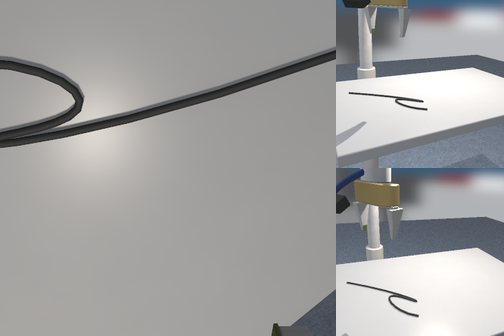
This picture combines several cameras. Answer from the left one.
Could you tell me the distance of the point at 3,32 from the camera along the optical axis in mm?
288

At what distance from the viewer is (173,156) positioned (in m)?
0.34

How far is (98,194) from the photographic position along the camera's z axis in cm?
35.4

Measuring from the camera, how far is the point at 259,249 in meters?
0.39

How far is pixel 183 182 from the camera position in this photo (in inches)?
13.89

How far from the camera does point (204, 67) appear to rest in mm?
308

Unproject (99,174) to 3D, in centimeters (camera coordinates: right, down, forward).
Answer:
(-5.4, 0.5, 34.5)

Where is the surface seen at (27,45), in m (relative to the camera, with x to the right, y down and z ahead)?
(-0.095, -0.083, 0.293)

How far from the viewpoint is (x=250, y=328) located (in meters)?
0.44

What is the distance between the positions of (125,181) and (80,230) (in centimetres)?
6.3

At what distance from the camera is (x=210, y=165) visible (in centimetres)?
34.7

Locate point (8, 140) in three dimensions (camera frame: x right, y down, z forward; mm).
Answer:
(-119, -20, 321)

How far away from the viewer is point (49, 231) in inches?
14.55

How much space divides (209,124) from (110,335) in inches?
9.59
